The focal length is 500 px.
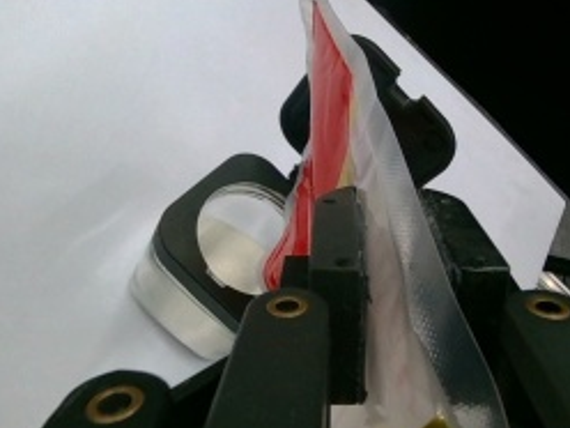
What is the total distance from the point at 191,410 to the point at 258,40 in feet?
1.21

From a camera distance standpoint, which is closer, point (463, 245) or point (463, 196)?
point (463, 245)

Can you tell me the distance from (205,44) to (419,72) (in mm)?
209

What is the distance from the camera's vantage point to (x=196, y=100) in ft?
1.16

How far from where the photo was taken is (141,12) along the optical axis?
1.198 ft

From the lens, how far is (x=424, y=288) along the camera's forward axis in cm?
8.4

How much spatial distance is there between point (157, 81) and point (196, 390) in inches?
12.04

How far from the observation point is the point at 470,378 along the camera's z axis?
7.2cm

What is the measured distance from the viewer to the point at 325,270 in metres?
0.08

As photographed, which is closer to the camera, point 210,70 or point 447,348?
point 447,348

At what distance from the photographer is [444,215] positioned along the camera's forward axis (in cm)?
10.1

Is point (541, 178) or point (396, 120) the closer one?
point (396, 120)

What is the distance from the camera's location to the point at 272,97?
0.38 metres

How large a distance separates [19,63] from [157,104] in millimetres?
80

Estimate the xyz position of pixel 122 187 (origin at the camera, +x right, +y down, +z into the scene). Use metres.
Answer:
(-0.095, -0.016, 0.308)

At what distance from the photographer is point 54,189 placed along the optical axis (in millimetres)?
291

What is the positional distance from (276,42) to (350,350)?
0.36 metres

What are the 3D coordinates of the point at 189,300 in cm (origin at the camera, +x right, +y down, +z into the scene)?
(-4.3, 3.9, 23.1)

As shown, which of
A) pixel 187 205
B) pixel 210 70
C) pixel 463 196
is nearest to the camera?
pixel 187 205

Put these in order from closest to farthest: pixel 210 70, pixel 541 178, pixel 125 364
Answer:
pixel 125 364, pixel 210 70, pixel 541 178

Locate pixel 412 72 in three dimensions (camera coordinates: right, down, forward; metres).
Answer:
(0.122, -0.134, 0.466)

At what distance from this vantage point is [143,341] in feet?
0.91

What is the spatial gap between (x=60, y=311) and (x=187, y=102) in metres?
0.16
